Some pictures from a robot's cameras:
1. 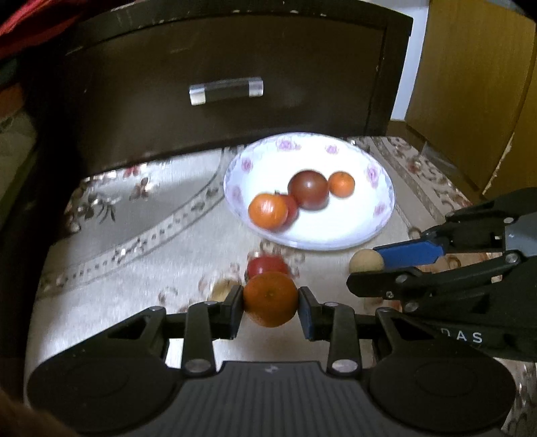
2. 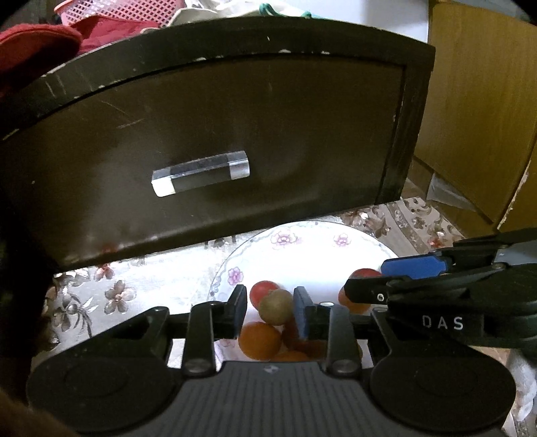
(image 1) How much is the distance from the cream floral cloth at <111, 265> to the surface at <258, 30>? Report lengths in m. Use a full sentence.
distance from the cream floral cloth at <111, 265> to the surface at <258, 30> is roughly 0.303m
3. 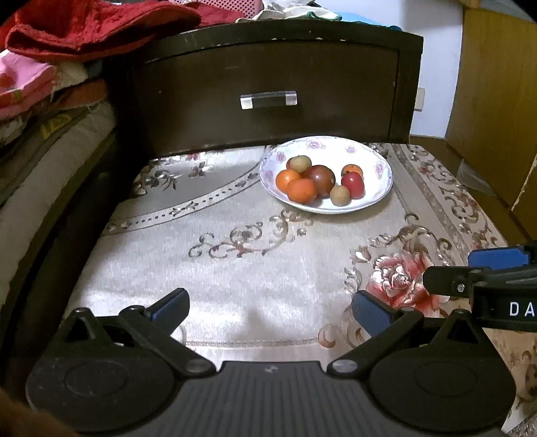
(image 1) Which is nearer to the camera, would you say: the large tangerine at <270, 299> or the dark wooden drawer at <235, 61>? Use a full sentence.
Between the large tangerine at <270, 299> and the dark wooden drawer at <235, 61>, the one closer to the camera is the large tangerine.
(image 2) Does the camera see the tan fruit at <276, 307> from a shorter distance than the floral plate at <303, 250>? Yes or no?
yes
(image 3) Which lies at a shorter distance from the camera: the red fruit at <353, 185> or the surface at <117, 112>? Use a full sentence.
Between the red fruit at <353, 185> and the surface at <117, 112>, the one closer to the camera is the red fruit at <353, 185>.
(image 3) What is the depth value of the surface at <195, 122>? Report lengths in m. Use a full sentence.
From the look of it, the surface at <195, 122> is 0.385m from the camera.
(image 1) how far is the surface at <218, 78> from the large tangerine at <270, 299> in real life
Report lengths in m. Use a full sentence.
Measured in 3D, the distance from the large tangerine at <270, 299> to the surface at <218, 78> is 0.261m.
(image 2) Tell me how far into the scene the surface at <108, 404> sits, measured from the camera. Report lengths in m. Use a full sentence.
The surface at <108, 404> sits 0.037m from the camera.
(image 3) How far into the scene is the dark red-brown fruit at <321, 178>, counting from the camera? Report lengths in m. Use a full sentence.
From the look of it, the dark red-brown fruit at <321, 178> is 0.293m from the camera.
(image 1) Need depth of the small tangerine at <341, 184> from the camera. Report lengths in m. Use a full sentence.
The distance from the camera to the small tangerine at <341, 184> is 0.253m.
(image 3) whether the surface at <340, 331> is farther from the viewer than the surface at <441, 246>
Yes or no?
no
